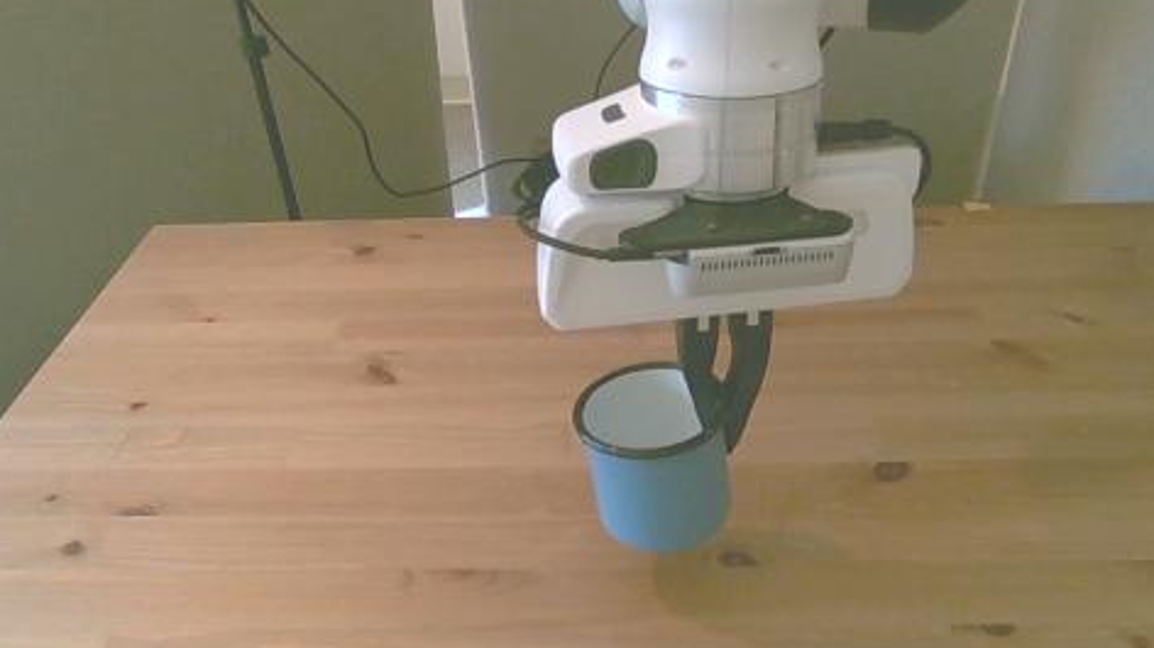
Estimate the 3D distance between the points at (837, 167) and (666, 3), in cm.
12.2
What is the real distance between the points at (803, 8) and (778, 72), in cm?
2.9
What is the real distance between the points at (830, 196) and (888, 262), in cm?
5.2
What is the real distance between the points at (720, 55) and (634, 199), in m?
0.08
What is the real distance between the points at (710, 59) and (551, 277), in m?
0.13
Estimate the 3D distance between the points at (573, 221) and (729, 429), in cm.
16.3
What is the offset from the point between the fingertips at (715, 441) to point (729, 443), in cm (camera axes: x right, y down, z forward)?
0.7, -0.1, -1.2
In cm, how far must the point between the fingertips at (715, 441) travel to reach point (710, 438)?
1.6
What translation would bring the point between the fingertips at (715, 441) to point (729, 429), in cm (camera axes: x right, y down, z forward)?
0.6, -0.9, -1.6
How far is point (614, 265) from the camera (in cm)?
48.3
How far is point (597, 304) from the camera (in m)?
0.49
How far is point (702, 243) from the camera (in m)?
0.48
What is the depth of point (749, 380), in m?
0.53
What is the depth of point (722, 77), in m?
0.42
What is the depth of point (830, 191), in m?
0.48
